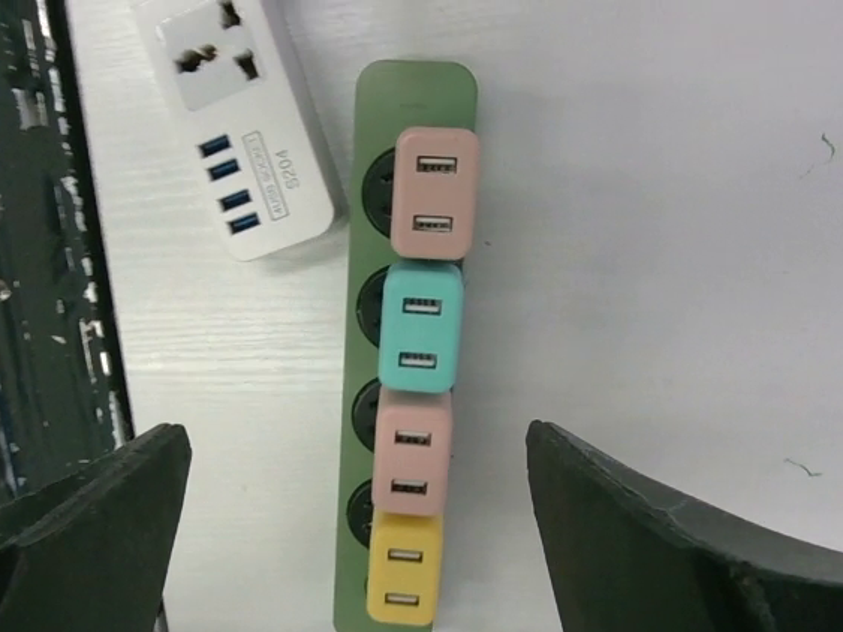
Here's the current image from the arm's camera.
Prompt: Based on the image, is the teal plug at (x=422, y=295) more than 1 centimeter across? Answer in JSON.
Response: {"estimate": true}

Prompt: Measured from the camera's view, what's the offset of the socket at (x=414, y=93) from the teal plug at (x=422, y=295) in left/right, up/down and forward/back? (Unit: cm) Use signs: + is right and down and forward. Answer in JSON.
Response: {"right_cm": 0.0, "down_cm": -7.8, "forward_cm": 3.1}

